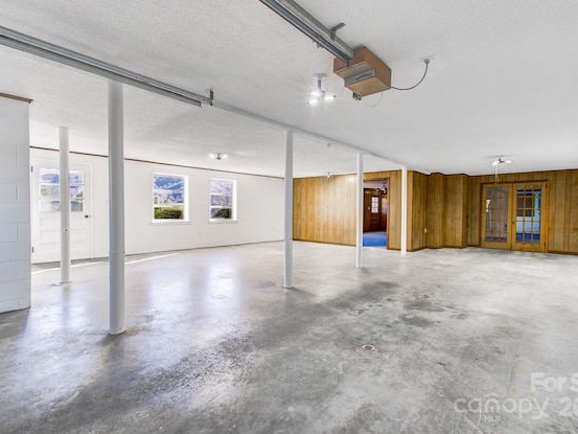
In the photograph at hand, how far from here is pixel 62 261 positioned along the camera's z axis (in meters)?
4.86

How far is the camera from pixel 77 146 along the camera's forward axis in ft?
20.4

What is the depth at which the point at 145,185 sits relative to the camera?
7963 mm

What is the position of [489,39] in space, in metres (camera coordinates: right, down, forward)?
(1.41, -1.24, 2.00)

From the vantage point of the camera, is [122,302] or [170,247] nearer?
[122,302]

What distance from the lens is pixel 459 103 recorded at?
321 cm

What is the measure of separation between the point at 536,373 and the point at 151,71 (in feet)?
13.1

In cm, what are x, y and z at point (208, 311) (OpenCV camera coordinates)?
(-94, 111, 356)

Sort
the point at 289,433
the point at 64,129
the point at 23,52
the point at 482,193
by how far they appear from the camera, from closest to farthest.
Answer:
1. the point at 289,433
2. the point at 23,52
3. the point at 64,129
4. the point at 482,193

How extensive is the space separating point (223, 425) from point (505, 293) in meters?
4.33

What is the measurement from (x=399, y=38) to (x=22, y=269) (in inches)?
179

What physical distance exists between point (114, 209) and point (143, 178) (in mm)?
5537

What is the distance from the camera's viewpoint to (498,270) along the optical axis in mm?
5741

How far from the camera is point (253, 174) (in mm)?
10204

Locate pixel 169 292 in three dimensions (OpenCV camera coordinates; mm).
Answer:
(-1703, 1086, 4364)

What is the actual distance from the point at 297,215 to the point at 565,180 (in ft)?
27.0

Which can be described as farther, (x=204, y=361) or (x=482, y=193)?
(x=482, y=193)

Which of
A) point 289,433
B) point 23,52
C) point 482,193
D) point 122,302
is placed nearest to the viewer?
point 289,433

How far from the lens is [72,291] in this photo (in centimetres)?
440

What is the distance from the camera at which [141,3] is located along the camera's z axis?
1807 mm

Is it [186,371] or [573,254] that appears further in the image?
[573,254]

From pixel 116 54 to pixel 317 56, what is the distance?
5.24 feet

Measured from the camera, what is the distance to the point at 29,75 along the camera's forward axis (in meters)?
2.91
